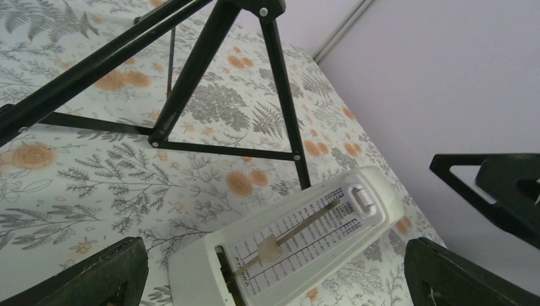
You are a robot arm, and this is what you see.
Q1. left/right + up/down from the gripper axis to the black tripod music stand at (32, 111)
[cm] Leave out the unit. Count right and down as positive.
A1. (-13.5, -2.8)

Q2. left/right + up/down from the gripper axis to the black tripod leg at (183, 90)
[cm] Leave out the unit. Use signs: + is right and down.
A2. (-8.7, -1.5)

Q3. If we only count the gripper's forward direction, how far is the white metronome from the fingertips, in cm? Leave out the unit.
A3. 6.5

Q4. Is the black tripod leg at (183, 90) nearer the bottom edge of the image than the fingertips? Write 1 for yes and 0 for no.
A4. 0

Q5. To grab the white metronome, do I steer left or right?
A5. right

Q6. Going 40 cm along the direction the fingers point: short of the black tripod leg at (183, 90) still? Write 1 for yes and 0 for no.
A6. 0

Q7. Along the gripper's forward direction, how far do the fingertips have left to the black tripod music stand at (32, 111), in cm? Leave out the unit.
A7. 7.3

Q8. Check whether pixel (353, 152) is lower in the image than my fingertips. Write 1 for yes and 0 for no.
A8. 0

